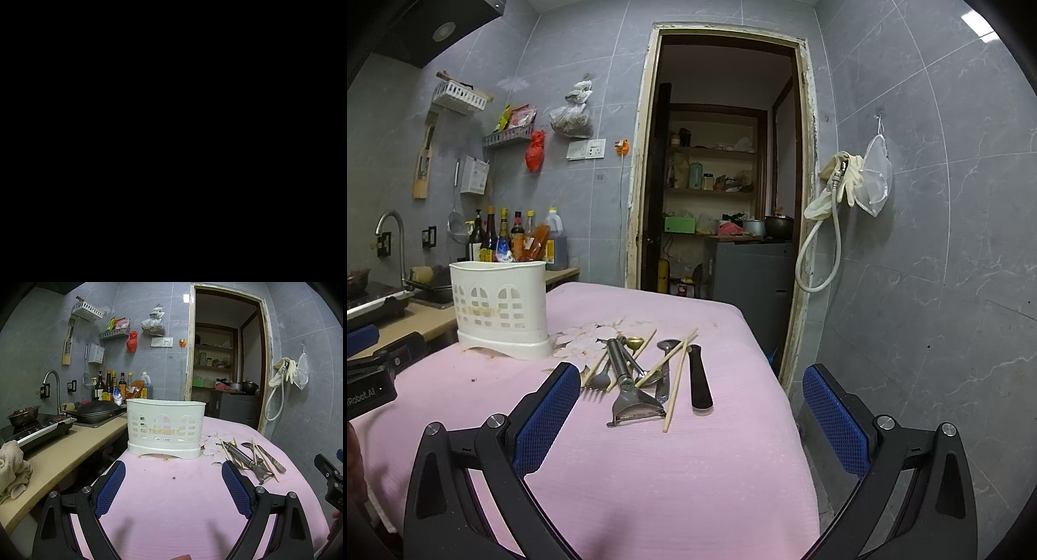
How far from the camera would you say the pink-covered table seen at x=649, y=465 is?
Answer:
~6.8 inches
the depth at the black-handled knife seen at x=700, y=379?
Answer:
~11.5 inches
Which is farther from the spot the photo was taken from, point x=591, y=172 or the white slotted utensil holder seen at x=499, y=308?
Answer:
point x=591, y=172
What depth does the camera see the open doorway seen at x=722, y=194 at?
Answer:
~87.3 inches
